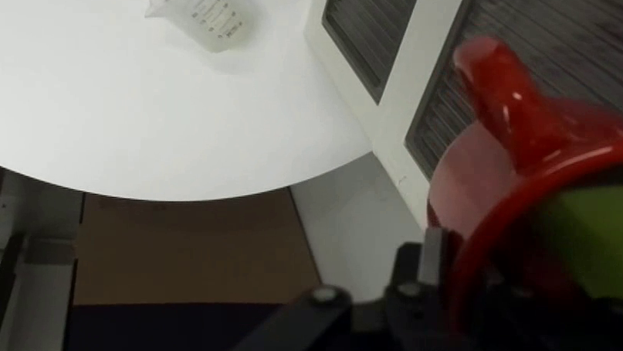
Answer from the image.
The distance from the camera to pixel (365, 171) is 1.24 m.
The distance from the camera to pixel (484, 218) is 0.14 m.
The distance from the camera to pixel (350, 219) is 1.28 m.
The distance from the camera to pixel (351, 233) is 1.27 m.
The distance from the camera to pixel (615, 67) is 0.27 m.
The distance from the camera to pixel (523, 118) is 0.14 m.
